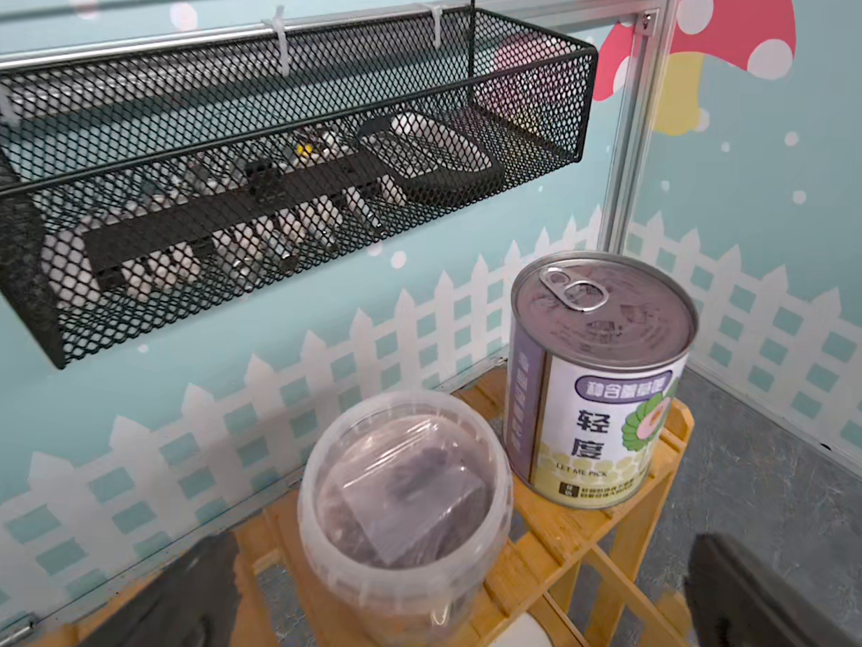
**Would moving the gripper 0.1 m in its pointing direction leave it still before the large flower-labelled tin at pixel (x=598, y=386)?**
no

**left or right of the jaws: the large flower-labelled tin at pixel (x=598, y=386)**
right

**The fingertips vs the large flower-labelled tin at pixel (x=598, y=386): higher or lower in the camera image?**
lower

